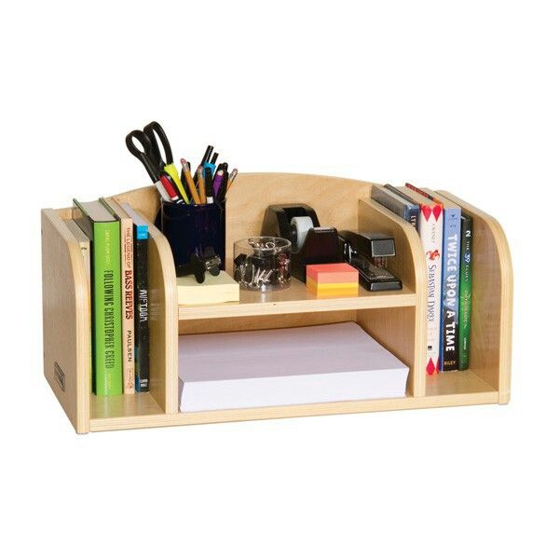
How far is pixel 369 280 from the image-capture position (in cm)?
431

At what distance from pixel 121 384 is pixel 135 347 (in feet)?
0.24

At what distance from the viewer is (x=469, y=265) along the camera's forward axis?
176 inches

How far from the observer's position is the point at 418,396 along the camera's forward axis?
14.2 feet

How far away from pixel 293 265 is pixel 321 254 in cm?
9

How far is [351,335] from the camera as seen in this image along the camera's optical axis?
4599mm

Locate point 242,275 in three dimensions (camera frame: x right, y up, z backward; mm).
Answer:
(-67, 8, -4344)

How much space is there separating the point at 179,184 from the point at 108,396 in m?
0.42

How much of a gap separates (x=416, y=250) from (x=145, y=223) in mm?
487

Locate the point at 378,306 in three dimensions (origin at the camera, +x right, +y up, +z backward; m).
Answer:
(0.18, -0.05, -4.26)

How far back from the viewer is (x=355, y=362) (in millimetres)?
4359

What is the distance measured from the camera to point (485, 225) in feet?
14.4

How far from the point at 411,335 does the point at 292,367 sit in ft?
0.73

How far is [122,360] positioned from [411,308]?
0.53m

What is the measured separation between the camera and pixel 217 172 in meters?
4.45

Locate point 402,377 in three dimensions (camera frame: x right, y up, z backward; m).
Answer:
(0.22, -0.18, -4.31)

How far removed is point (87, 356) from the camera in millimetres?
4092

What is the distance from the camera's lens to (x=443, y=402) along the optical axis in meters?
4.35
